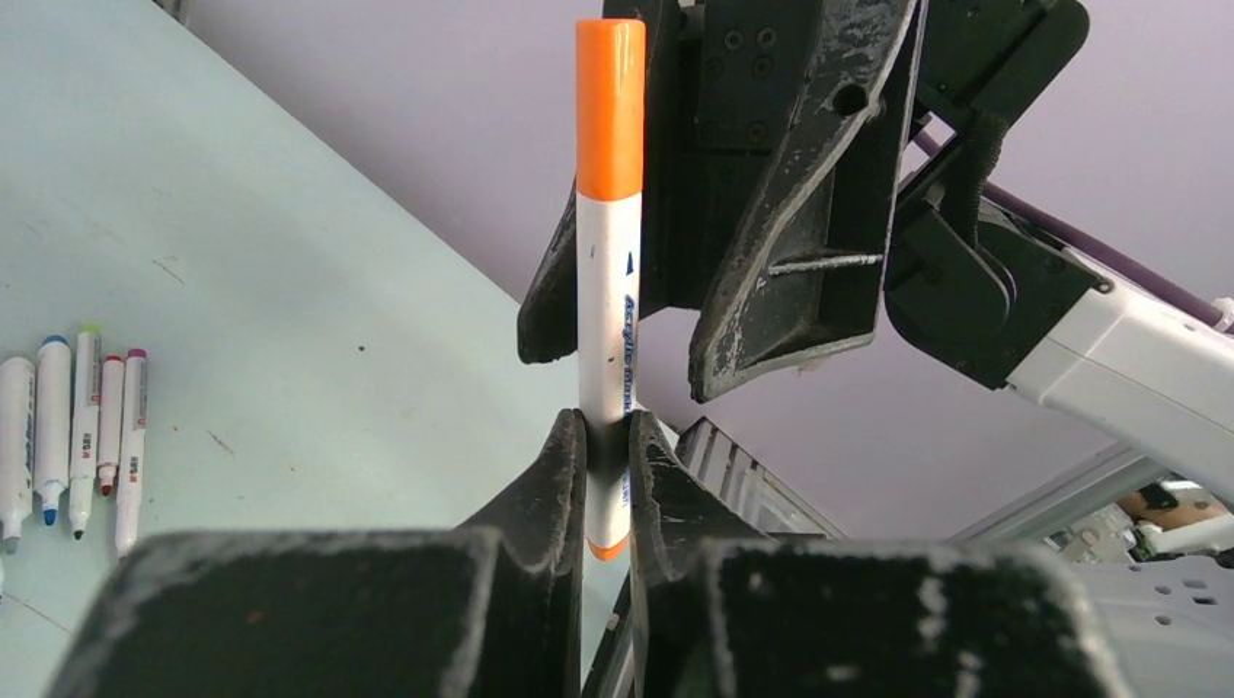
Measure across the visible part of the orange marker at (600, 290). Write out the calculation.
Actual span ~ 1.2 cm
Endpoints: (578, 290), (638, 290)
Span in pixels = 638 - 578 = 60 px
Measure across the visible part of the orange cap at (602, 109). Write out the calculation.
Actual span ~ 1.2 cm
Endpoints: (576, 109), (643, 109)
Span in pixels = 643 - 576 = 67 px
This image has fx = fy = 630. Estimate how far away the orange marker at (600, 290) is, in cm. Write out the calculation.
Distance = focal length * actual span / span in pixels = 630 * 1.2 / 60 = 12.6 cm
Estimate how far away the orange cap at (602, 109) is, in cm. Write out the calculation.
Distance = focal length * actual span / span in pixels = 630 * 1.2 / 67 = 11.3 cm
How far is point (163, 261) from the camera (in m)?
0.422
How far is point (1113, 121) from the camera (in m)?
0.488
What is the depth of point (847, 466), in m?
0.679
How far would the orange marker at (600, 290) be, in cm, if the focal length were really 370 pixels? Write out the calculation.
Distance = focal length * actual span / span in pixels = 370 * 1.2 / 60 = 7.4 cm
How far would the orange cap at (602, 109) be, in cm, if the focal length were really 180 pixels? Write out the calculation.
Distance = focal length * actual span / span in pixels = 180 * 1.2 / 67 = 3.2 cm
